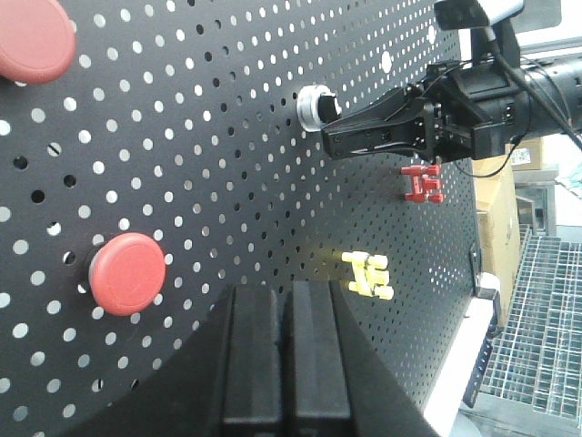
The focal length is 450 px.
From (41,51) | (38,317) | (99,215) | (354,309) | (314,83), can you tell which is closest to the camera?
(41,51)

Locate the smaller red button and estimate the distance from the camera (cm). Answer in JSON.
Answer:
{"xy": [128, 273], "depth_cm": 21.6}

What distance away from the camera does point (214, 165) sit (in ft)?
0.916

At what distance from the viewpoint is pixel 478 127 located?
0.976 ft

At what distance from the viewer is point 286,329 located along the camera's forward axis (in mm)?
91

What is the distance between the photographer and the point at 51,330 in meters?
0.204

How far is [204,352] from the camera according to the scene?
79mm

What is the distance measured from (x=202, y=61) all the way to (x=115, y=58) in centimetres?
5.8

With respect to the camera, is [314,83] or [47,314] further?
[314,83]

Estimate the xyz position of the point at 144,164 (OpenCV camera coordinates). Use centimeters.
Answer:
(-7.3, -1.8, 23.8)

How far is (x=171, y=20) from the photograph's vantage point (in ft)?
0.815

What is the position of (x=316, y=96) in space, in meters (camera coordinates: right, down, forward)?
(0.027, -0.079, 0.345)

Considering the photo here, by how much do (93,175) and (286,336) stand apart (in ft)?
0.533

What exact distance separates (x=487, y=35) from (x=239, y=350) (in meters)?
0.301

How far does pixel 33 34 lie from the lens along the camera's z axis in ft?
0.567

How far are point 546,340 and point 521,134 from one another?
1435mm

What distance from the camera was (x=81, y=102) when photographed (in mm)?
210

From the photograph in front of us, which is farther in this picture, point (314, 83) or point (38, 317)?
point (314, 83)
